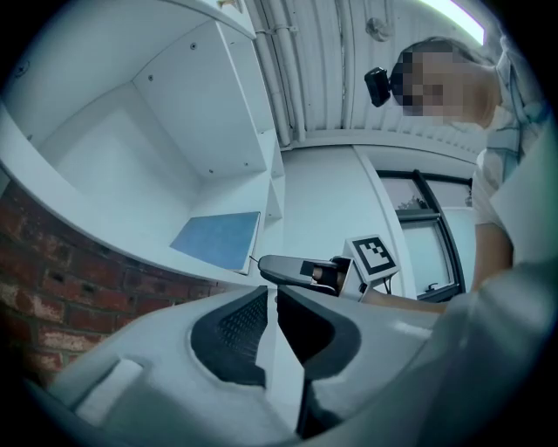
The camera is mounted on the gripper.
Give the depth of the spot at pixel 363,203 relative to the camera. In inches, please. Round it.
37 in
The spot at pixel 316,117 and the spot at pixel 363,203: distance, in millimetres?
1162 mm
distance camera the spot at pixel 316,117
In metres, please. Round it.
1.29 m
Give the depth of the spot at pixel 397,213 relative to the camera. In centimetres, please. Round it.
110 cm
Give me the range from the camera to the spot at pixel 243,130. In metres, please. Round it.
0.28 m
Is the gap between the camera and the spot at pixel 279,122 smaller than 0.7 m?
no
